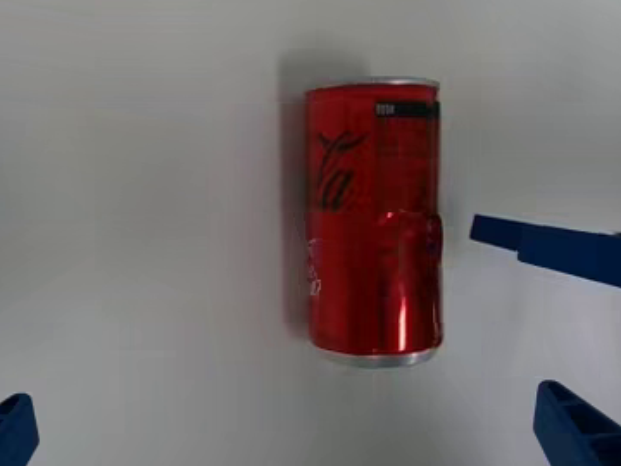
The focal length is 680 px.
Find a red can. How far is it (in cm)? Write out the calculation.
Pixel: (373, 230)
Edges: (371, 80), (376, 364)
Apparent span = √((376 - 371)² + (364 - 80)²) = 284 px
Physical span ≈ 10.3 cm
Distance from the camera = focal length × physical span / apparent span = 680 × 10.3 / 284 = 24.7 cm
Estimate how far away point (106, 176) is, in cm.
22.7
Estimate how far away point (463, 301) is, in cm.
35.5
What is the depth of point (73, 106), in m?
0.22
